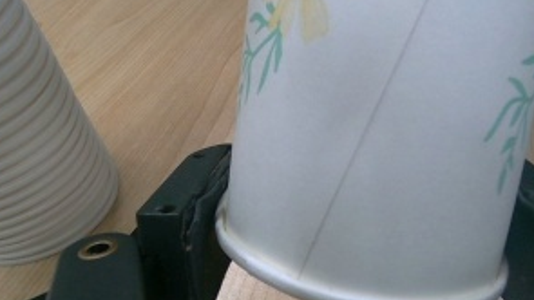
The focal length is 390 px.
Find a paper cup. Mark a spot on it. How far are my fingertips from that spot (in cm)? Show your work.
Where the fingertips would meet: pixel (363, 201), depth ≈ 11.2 cm
Paper cup: pixel (395, 47), depth ≈ 4.4 cm
Ahead = object depth - fingertip depth = 4.4 - 11.2 = -6.8 cm
Right of the fingertips ≈ -0.3 cm
Down from the fingertips ≈ -2.1 cm
Straight-line distance = sqrt(ahead^2 + right^2 + down^2) = sqrt((-6.8)^2 + (-0.3)^2 + (-2.1)^2) = 7.1 cm
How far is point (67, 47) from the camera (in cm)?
26.9
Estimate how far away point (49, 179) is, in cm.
14.9
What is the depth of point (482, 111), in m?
0.05
